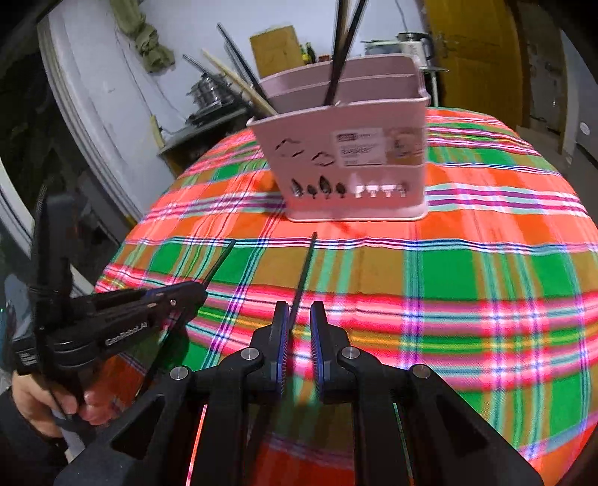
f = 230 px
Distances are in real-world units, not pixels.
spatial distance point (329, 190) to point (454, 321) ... 15.0cm.
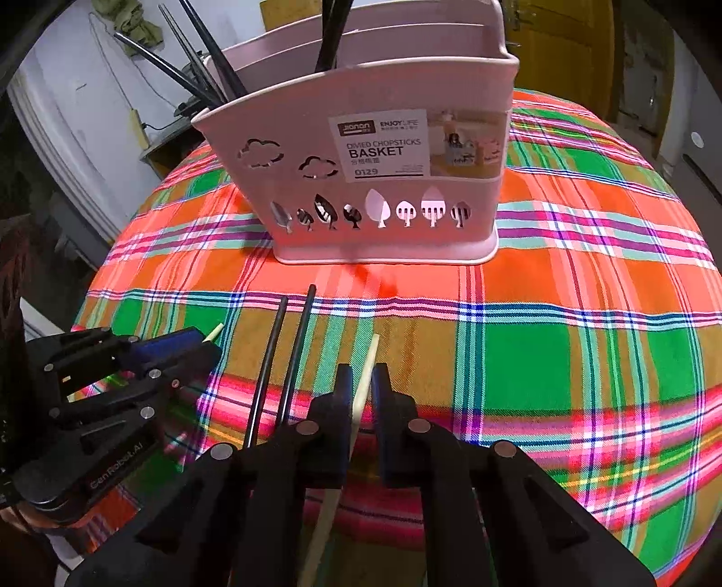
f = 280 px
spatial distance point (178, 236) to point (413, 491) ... 28.7cm.
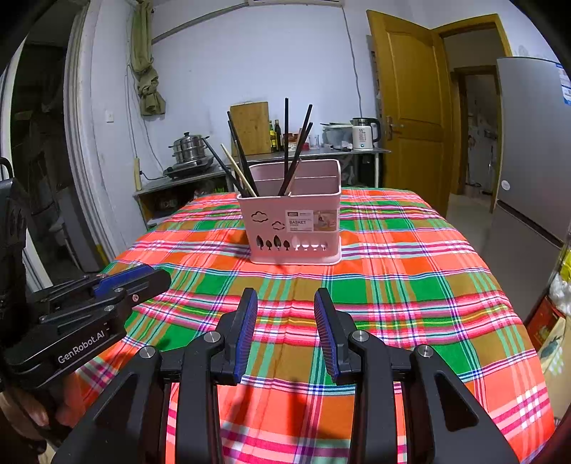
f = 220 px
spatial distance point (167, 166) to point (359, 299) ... 197.3cm.
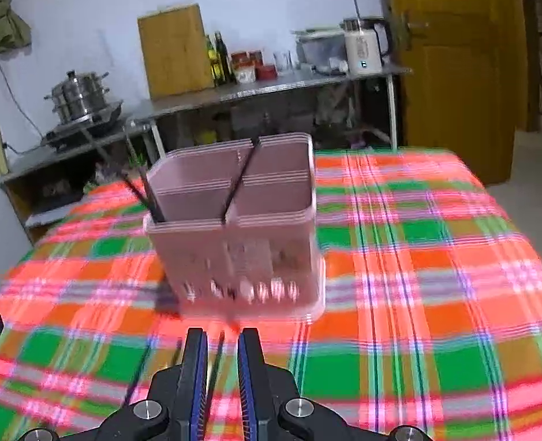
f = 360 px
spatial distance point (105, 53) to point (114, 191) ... 124.5cm.
